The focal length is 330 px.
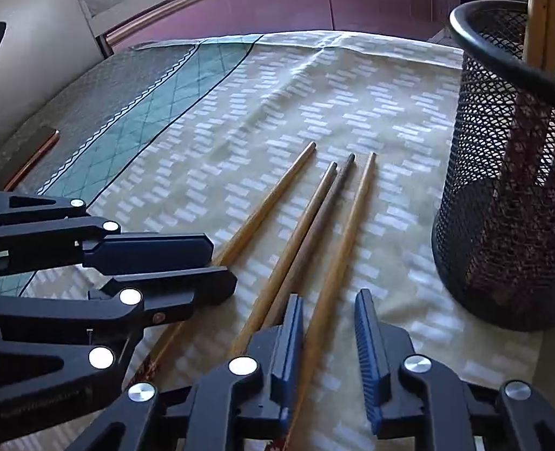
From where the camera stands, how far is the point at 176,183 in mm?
201

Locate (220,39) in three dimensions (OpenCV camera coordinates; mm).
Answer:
(-69, -204, 325)

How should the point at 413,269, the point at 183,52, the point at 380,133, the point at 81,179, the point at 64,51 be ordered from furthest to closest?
the point at 64,51 → the point at 183,52 → the point at 81,179 → the point at 380,133 → the point at 413,269

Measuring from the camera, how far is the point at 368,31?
1140 millimetres

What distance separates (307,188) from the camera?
0.561 ft

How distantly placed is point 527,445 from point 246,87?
0.278 metres

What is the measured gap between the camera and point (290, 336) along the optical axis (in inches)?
3.72

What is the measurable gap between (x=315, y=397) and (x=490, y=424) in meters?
0.065

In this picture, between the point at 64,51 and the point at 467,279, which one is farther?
the point at 64,51

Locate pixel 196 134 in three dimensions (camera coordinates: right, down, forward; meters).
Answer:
(-0.060, -0.065, 0.230)

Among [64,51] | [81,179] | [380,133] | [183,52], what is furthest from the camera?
[64,51]

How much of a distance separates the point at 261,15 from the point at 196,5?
210 mm

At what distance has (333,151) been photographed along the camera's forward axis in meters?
0.185

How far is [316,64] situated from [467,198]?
0.195 metres

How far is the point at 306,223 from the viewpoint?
15.3 cm

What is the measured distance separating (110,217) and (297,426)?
16.8cm

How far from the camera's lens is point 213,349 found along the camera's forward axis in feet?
0.422

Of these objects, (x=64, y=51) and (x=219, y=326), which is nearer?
(x=219, y=326)

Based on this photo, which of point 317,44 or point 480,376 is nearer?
point 480,376

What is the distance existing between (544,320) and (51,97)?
597mm

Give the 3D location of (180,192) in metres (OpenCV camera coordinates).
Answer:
(-0.059, -0.020, 0.194)

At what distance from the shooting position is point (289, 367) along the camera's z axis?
8.1cm

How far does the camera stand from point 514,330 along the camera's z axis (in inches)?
3.90
